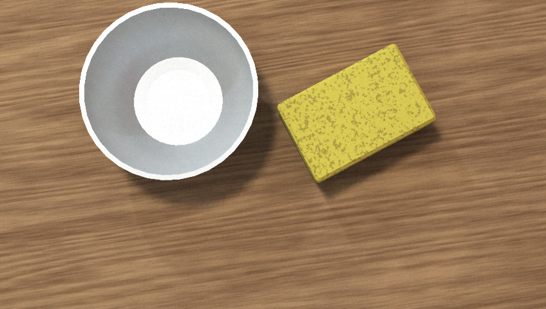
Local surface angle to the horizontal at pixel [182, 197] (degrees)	0 degrees
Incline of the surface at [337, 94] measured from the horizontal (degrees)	0 degrees
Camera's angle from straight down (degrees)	6 degrees
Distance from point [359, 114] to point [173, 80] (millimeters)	130 mm
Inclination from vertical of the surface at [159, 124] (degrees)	88 degrees
